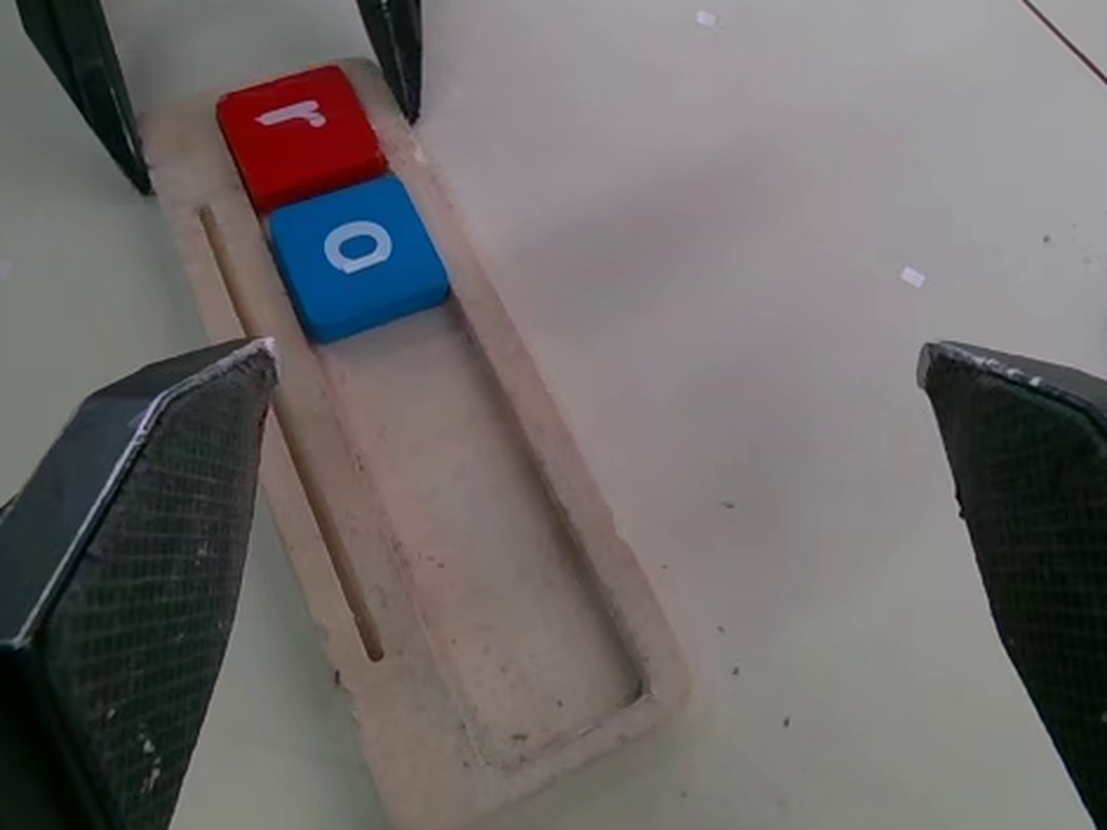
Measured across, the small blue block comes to 3.2 cm.
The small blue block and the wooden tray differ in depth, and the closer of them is the wooden tray.
